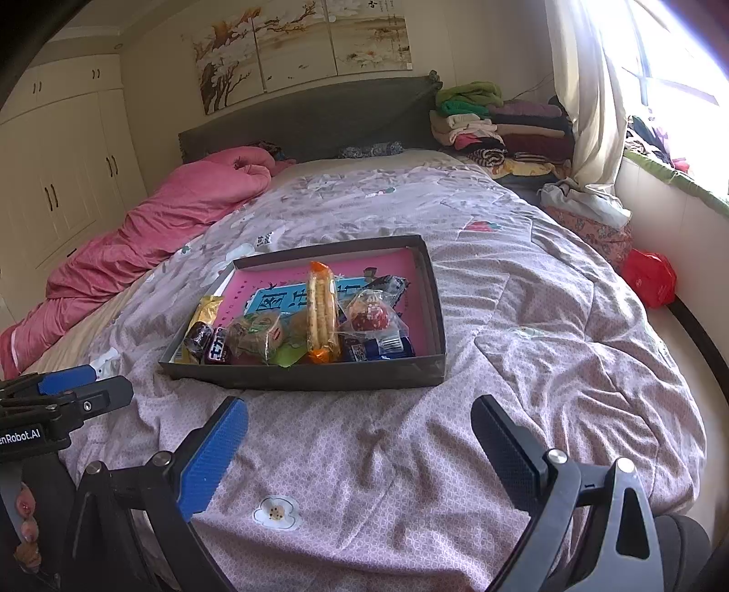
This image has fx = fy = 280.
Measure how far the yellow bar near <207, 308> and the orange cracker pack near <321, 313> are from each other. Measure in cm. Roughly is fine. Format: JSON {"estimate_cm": 18}
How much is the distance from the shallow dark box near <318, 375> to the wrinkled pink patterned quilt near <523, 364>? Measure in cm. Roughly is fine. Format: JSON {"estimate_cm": 18}
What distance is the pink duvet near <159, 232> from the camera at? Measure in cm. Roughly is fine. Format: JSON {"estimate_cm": 63}
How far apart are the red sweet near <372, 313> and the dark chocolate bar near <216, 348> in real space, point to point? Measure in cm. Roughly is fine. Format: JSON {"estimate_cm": 18}
